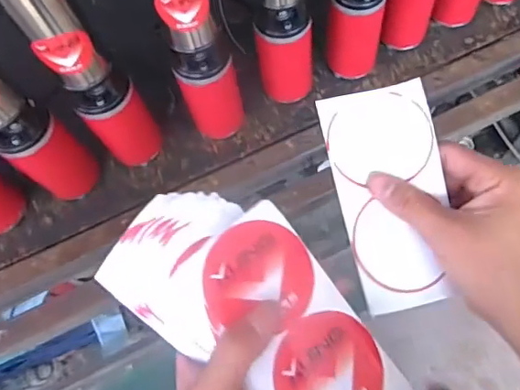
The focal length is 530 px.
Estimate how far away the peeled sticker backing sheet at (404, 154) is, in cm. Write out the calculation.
Endpoints: (369, 89), (421, 306)
Real span ≈ 14.4 cm
Span in the image = sqrt((421 - 369)^2 + (306 - 89)^2) = 223 px
Depth = focal length * real span / span in the image = 530 * 14.4 / 223 = 34.2 cm
